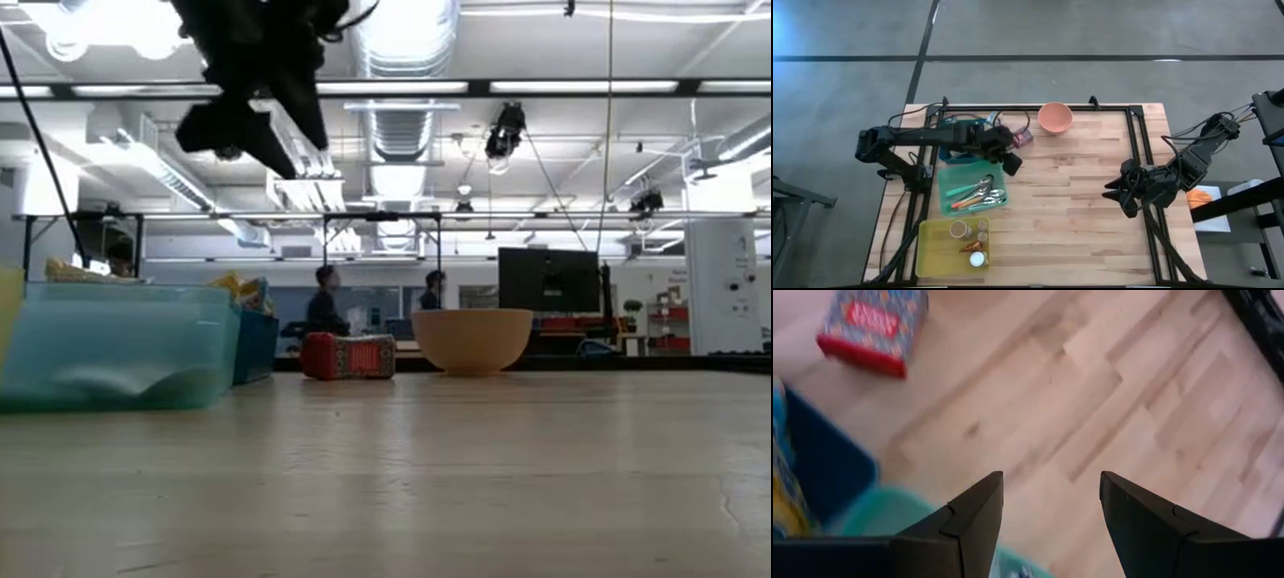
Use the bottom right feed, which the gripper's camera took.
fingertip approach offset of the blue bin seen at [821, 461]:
11.1 cm
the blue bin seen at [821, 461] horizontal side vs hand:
left
